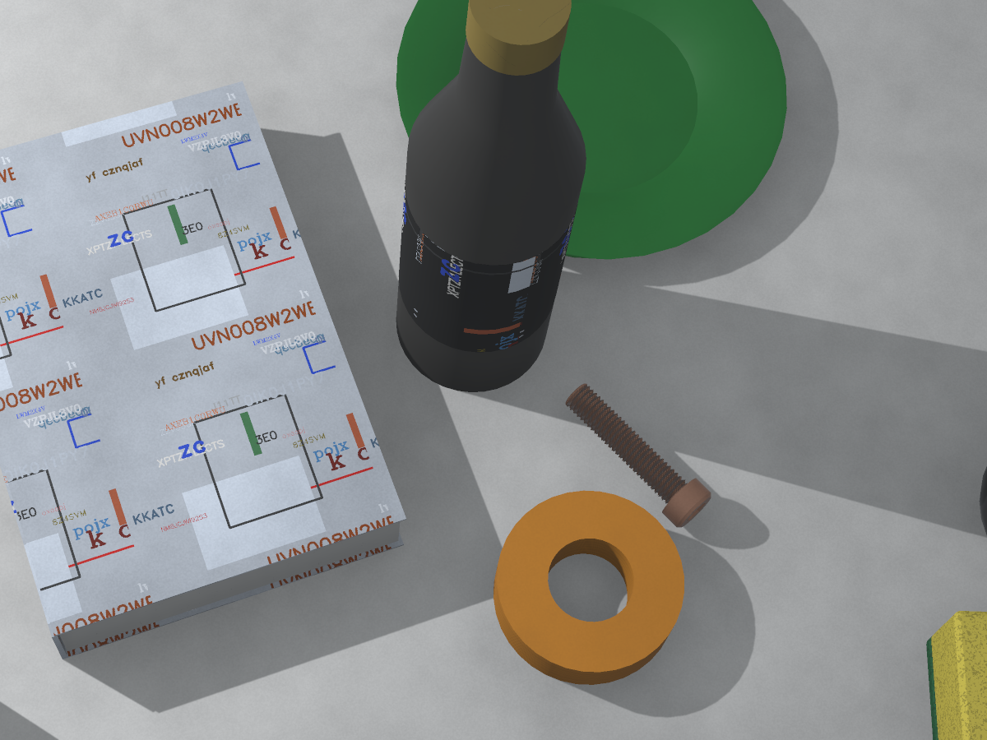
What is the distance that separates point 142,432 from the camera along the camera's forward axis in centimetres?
74.4

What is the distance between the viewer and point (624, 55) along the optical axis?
0.853 meters

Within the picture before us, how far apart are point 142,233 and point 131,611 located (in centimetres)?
14.7

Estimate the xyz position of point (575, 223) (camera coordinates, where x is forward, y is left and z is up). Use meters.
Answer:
(0.812, -0.033, 0.059)

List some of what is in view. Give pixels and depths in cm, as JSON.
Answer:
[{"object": "bottle", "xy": [489, 201], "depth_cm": 65.6}, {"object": "bolt", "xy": [640, 457], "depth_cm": 77.3}]

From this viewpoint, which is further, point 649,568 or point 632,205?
point 632,205

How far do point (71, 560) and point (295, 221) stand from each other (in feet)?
0.568

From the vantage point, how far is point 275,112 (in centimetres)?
83.5

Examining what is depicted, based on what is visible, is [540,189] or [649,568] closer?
[540,189]

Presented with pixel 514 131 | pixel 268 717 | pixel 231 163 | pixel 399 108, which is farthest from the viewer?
pixel 399 108

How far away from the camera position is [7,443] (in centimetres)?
73.8

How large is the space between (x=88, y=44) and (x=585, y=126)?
0.685 feet

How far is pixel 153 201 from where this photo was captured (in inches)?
30.72

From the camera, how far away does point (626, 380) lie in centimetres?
80.0

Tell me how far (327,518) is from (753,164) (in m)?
0.234

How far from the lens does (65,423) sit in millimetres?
743

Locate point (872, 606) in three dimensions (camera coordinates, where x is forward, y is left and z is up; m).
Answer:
(0.771, -0.144, -0.090)

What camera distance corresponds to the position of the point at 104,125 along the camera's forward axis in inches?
31.16
